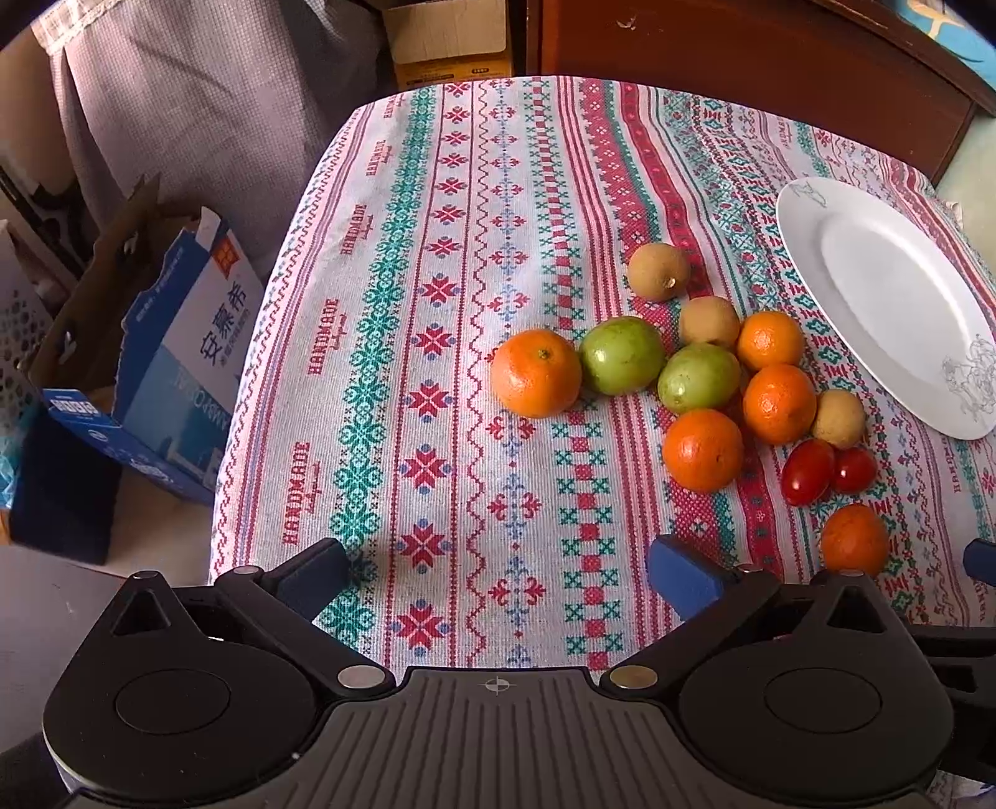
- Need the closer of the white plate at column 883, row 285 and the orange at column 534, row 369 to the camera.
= orange
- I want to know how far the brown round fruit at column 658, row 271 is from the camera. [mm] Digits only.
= 188
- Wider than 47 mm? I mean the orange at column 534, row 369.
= no
